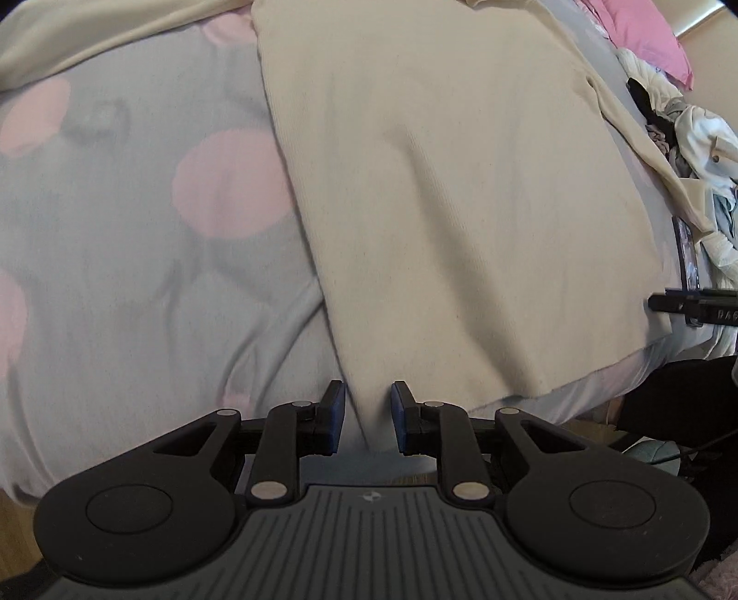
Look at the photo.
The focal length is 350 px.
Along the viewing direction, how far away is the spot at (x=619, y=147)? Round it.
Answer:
33 cm
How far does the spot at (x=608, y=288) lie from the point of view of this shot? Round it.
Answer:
25 cm
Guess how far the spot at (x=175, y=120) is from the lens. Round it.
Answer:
16 cm
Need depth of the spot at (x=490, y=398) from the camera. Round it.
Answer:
18 cm
